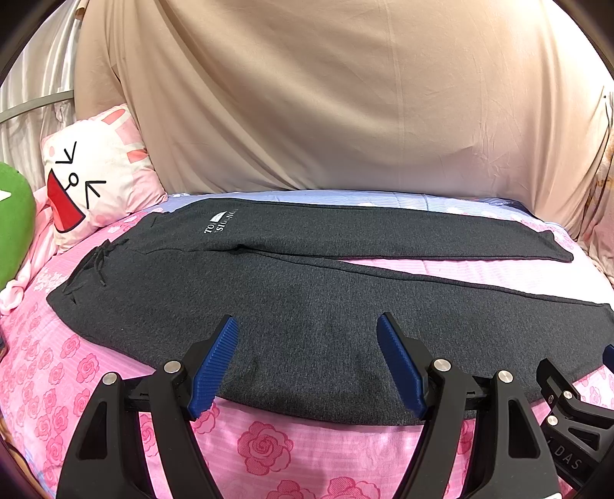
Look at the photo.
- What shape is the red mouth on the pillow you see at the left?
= Roughly triangular
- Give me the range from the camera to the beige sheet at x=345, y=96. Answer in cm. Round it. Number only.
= 36
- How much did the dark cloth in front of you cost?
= Can't tell from the photo
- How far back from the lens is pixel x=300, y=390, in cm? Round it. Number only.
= 15
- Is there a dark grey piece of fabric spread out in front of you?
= Yes, a dark grey piece of fabric is spread out in front of you.
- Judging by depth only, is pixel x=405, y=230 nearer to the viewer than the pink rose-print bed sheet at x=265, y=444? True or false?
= false
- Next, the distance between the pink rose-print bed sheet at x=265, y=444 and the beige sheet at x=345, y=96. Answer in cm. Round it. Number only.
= 49
